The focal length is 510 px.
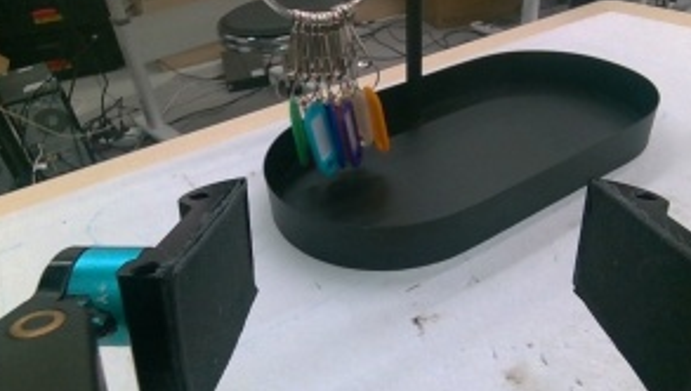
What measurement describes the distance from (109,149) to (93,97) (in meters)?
0.61

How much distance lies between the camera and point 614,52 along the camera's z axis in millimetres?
493

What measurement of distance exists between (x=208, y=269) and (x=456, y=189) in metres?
0.26

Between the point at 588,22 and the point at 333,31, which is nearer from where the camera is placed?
the point at 333,31

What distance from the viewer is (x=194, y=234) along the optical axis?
8.2cm

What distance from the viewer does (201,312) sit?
7.9 centimetres

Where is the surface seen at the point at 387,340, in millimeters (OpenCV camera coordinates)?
(20, 67, 233)

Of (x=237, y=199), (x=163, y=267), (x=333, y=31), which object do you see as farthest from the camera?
(x=333, y=31)

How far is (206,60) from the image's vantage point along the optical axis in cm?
245.4

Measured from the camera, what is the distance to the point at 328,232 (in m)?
0.27

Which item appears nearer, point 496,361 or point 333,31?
point 496,361

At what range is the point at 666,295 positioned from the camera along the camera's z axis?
0.256 ft

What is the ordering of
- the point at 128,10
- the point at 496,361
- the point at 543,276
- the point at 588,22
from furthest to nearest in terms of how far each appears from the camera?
the point at 128,10 > the point at 588,22 > the point at 543,276 > the point at 496,361

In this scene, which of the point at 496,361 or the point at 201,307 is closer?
the point at 201,307

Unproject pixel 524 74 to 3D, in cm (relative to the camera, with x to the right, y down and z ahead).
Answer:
(15.5, -10.5, 43.7)

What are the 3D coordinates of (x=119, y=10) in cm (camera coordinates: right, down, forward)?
(-67.5, -55.3, 156.0)

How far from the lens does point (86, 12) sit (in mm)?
2342

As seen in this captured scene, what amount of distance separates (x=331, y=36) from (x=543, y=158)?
169 millimetres

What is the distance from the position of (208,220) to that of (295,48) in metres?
0.22

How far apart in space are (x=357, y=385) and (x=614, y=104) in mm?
313

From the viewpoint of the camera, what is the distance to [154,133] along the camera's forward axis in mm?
1762

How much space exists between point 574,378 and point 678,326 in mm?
149

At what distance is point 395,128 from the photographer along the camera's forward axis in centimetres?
39.5
